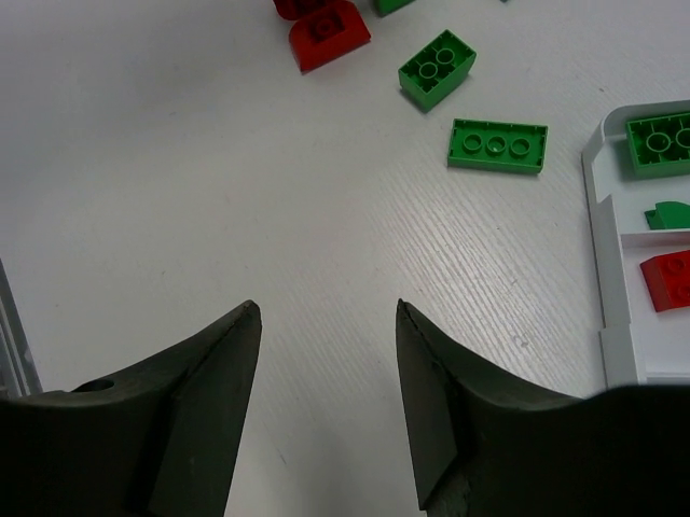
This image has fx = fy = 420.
Input: Along the image's horizontal axis, which side of the white tray at (623,245) do the jaws fall on?
Output: Left
Input: Is the small green brick at (660,139) beyond a 400 mm straight-line reach from the fingertips of the gripper?
Output: No
Input: Would the gripper's fingertips pass the white tray at (623,245) on a forward move of 200 mm?
Output: Yes
